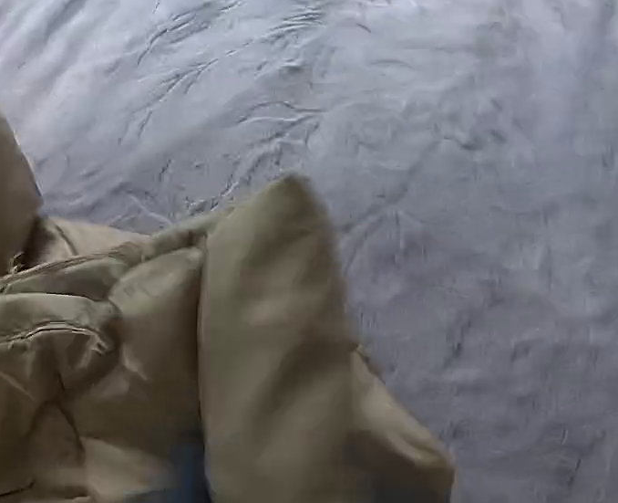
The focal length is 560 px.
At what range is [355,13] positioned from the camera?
0.908 ft

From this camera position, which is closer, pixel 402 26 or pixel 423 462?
pixel 423 462

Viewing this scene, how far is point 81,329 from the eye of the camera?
0.467 ft

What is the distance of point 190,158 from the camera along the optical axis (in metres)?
0.250

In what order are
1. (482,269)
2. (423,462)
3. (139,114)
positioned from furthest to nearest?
(139,114), (482,269), (423,462)

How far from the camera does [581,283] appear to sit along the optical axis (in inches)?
7.42

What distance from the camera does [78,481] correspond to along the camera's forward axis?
0.150m

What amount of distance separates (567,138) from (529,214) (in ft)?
0.145

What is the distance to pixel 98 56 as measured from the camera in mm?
307

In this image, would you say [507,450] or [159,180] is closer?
[507,450]

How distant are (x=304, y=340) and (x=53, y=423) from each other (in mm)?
93

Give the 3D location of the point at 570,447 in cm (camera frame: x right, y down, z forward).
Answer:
(9.2, 6.5, 16.9)

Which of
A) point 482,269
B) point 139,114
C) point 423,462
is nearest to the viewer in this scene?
point 423,462

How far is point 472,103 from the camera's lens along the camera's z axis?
0.235 meters

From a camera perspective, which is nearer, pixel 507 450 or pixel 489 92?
pixel 507 450

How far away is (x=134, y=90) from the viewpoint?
11.11 inches

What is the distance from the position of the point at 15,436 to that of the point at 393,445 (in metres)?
0.114

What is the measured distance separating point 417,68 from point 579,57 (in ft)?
0.268

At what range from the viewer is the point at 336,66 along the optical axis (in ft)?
0.853

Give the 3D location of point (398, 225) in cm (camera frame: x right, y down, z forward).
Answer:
(3.5, -1.0, 21.4)

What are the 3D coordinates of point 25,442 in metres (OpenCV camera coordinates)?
(-0.088, 0.058, 0.151)

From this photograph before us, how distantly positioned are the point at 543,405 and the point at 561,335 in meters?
0.026

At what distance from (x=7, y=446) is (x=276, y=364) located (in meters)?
0.103
